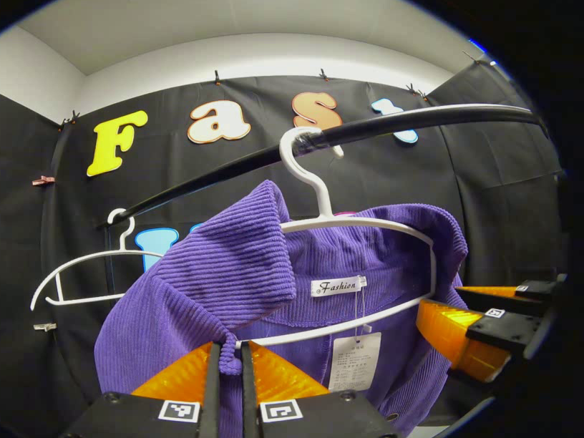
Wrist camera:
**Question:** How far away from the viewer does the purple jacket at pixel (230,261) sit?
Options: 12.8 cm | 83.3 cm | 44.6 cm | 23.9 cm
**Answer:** 12.8 cm

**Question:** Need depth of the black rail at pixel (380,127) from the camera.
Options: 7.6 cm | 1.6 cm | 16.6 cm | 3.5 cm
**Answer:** 16.6 cm

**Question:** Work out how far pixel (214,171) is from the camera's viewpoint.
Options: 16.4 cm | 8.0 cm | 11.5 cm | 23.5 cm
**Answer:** 23.5 cm

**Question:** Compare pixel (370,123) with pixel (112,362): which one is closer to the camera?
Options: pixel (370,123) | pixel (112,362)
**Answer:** pixel (112,362)

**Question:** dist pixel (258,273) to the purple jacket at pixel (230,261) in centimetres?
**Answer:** 1.9 cm

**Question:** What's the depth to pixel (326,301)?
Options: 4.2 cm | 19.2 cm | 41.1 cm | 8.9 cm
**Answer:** 19.2 cm

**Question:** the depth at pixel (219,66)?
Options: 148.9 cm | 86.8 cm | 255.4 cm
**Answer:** 86.8 cm

